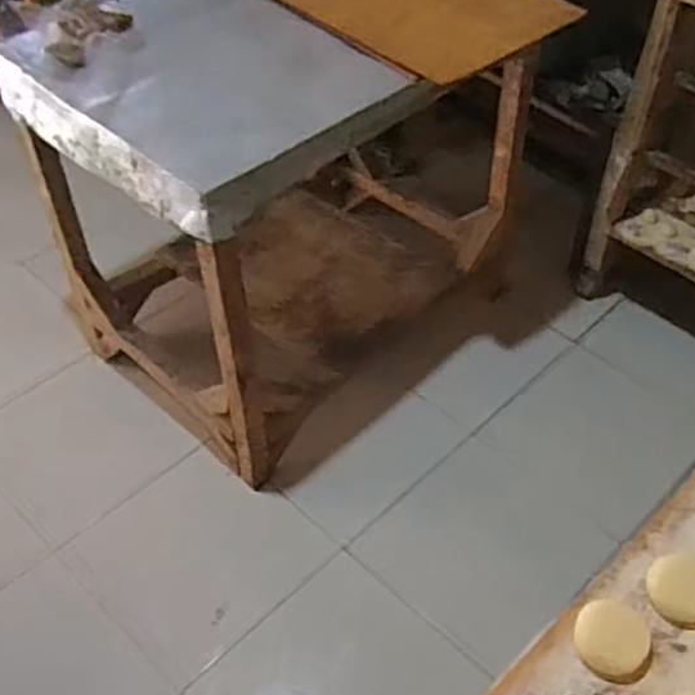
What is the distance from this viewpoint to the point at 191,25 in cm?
152.2

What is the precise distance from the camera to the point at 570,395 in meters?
1.96

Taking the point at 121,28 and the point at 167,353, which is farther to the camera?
the point at 167,353

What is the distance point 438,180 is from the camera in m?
2.44

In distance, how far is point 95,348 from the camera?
1881mm

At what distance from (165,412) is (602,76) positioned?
123.1 cm

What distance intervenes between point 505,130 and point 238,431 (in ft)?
2.75

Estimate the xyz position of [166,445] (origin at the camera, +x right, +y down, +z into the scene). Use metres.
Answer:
(-0.386, 0.213, 1.750)

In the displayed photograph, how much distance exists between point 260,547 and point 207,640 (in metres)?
0.20

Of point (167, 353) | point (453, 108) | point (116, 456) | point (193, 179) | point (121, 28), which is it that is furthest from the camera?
point (453, 108)

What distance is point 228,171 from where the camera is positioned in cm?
125.0

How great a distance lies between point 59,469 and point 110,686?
1.537 ft

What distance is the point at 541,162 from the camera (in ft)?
6.97

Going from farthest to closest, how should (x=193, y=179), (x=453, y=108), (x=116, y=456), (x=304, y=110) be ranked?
1. (x=453, y=108)
2. (x=116, y=456)
3. (x=304, y=110)
4. (x=193, y=179)

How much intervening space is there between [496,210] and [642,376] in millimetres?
549

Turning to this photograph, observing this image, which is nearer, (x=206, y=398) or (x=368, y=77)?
(x=368, y=77)

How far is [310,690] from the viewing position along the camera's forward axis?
4.968 feet

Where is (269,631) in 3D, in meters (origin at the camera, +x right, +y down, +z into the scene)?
(-0.144, 0.528, 1.480)

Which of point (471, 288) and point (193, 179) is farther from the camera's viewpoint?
point (471, 288)

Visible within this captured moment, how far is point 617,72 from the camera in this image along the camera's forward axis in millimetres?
1805

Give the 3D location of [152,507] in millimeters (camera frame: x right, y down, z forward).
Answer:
(-387, 321, 1618)

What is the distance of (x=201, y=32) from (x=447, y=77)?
17.76 inches

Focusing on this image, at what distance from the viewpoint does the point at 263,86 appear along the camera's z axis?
1.41m
